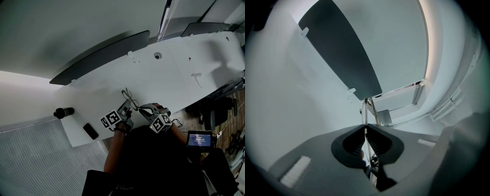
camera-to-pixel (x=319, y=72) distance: 244 millimetres
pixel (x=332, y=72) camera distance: 342 millimetres
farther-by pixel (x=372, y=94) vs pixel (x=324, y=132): 340 millimetres
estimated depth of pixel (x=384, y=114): 868 millimetres
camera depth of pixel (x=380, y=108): 1184 millimetres
